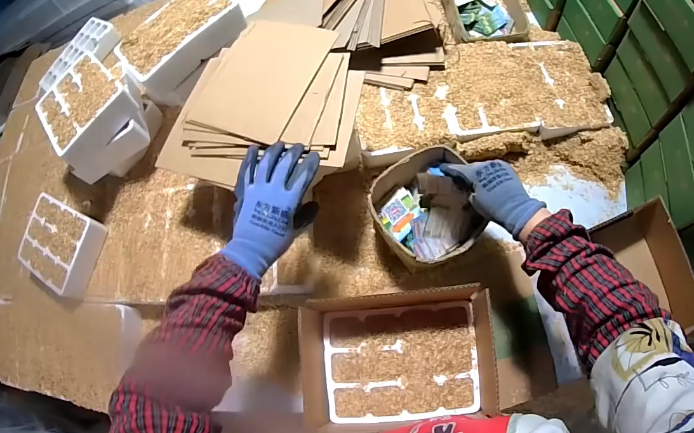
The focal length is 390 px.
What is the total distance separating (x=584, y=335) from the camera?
371mm

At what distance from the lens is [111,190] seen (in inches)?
30.78

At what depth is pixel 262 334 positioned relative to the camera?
704mm

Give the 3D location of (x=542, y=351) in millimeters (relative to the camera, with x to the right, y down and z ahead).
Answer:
(360, 246, 620)

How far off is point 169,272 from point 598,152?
0.909 meters

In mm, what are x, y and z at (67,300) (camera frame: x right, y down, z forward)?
(-661, 193, 729)

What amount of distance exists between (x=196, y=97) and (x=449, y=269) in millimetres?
547

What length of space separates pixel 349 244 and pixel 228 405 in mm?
409

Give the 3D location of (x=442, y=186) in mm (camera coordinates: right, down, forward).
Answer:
(153, -49, 616)

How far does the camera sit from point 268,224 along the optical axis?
47.4 centimetres

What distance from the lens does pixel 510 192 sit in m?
0.500

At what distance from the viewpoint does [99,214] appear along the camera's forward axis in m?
0.790

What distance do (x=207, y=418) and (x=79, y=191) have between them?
774mm

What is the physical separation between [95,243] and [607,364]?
0.953m

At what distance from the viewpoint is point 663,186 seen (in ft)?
1.716

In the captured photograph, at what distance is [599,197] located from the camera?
69.5 centimetres

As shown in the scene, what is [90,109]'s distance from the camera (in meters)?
0.606

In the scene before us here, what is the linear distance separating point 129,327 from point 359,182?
1.840 feet
